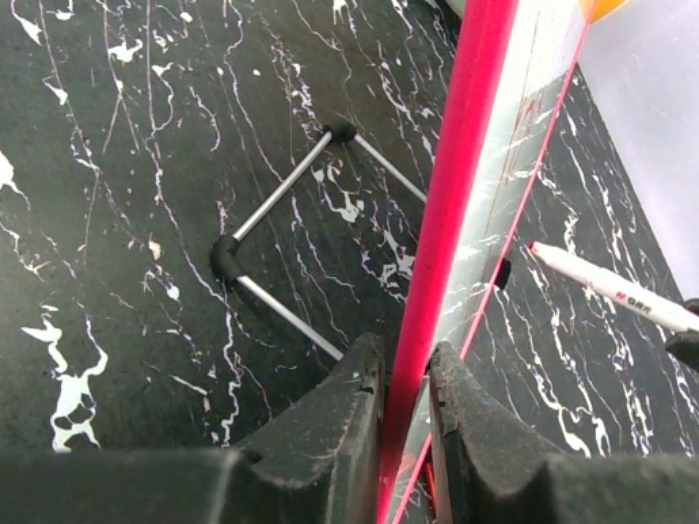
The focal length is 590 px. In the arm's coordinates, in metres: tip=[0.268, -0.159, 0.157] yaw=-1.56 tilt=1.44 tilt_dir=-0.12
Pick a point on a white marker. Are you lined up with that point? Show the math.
White marker: pixel (603, 280)
Where the gripper would land if it went straight down: (158, 451)
Error right in the image ≈ 0.104 m
Error up in the image ≈ 0.059 m
Image right, in the arm's axes = (cos(yaw), sin(yaw)) = (cos(-1.56), sin(-1.56)) = (0.011, -1.000)
Image up, in the arm's axes = (-sin(yaw), cos(yaw)) = (1.000, 0.011)
Move = error right × image right + error up × image up = 0.104 × (0.011, -1.000) + 0.059 × (1.000, 0.011) = (0.060, -0.103) m
New position = tip + move = (0.268, -0.159) + (0.060, -0.103) = (0.328, -0.262) m
Length of the move = √(0.060² + (-0.103)²) = 0.119 m
Lined up (within 0.02 m)? 0.119 ≥ 0.02, so no
